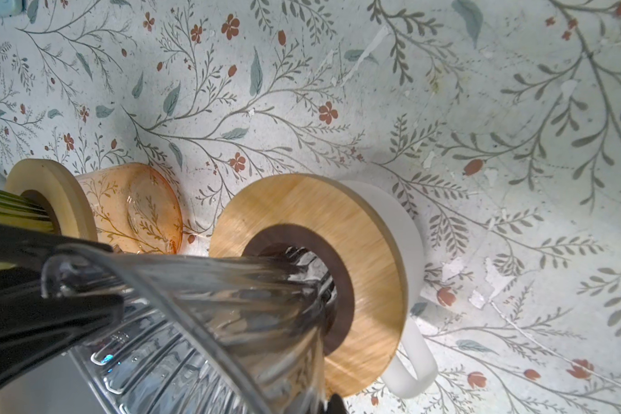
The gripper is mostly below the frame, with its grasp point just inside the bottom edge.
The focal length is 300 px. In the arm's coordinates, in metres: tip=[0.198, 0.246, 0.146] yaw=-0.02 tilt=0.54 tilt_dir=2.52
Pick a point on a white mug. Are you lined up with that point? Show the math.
White mug: pixel (407, 390)
Spot straight below the gripper: (351, 355)
Offset right in the image ≈ 0.009 m
Offset up in the image ≈ -0.077 m
Image right, in the arm's axes = (cos(yaw), sin(yaw)) = (cos(-0.02), sin(-0.02)) = (1.000, -0.020)
Image up, in the arm's axes = (-sin(yaw), cos(yaw)) = (0.020, 1.000)
Move = offset right × image right + offset up × image up = 0.009 × (1.000, -0.020) + (-0.077) × (0.020, 1.000) = (0.007, -0.077) m
Target = tip + move = (0.198, 0.246) + (0.007, -0.077) = (0.205, 0.169) m
Distance to move = √(0.007² + (-0.077)²) = 0.077 m
Lined up (within 0.02 m)? 0.077 ≥ 0.02, so no
